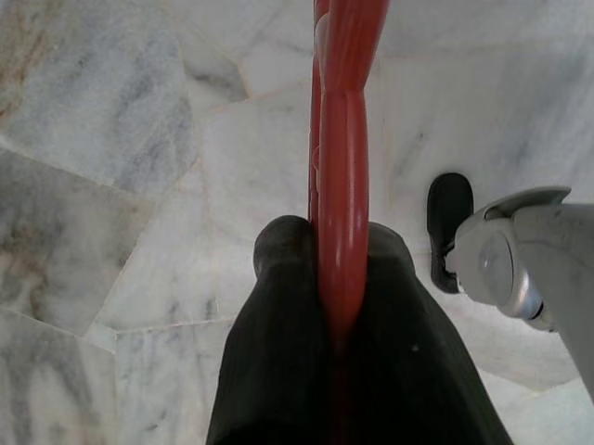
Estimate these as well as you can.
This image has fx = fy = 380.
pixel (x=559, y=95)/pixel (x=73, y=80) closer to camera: pixel (x=559, y=95)
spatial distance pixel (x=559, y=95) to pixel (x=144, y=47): 67 cm
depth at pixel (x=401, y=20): 57 cm
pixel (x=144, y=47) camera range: 64 cm
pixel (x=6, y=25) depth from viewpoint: 67 cm
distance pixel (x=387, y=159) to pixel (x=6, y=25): 71 cm
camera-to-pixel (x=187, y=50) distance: 63 cm
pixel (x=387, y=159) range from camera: 61 cm
